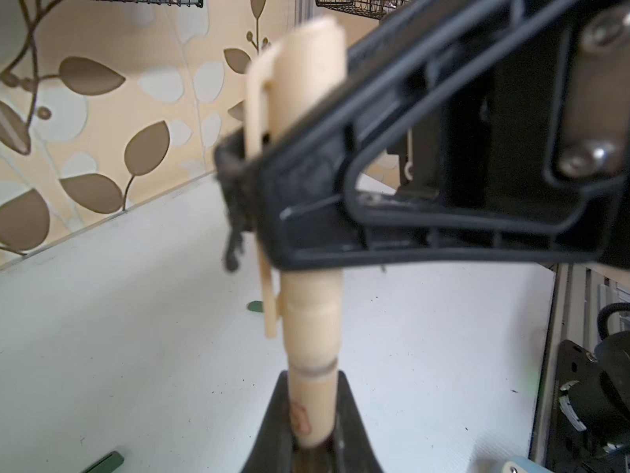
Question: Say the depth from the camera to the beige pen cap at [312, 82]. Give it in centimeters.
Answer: 3.8 centimeters

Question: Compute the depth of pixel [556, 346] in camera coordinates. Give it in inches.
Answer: 16.0 inches

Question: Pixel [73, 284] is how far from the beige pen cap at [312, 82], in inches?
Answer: 20.8 inches

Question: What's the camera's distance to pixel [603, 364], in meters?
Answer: 0.294 meters

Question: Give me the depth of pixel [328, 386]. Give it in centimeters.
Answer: 5.9 centimeters

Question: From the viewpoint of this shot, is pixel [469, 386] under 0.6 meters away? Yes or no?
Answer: yes

